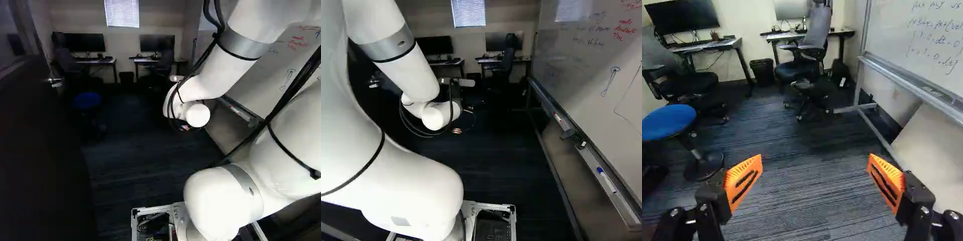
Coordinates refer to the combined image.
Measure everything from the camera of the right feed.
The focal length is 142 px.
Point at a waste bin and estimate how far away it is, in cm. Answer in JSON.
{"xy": [762, 71], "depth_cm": 233.3}
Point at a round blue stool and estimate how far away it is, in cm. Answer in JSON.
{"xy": [667, 122], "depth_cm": 88.5}
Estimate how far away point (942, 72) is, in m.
0.64
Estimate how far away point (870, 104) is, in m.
1.71
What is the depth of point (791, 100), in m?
2.07
